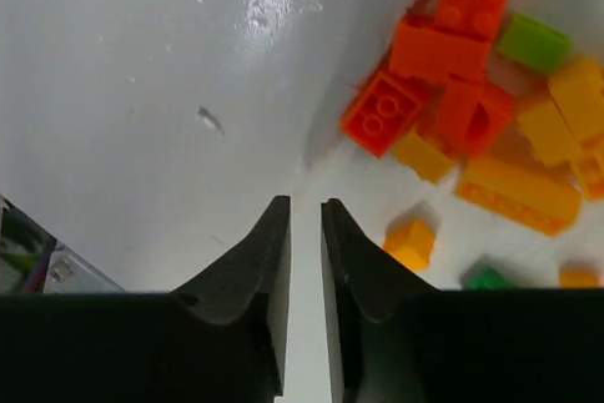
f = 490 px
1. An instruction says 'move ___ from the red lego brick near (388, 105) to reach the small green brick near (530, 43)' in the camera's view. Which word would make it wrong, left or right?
Left
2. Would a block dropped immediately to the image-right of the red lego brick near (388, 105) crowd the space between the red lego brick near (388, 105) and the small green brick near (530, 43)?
Yes
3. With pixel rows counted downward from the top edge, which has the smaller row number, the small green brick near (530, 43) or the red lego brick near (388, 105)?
The small green brick
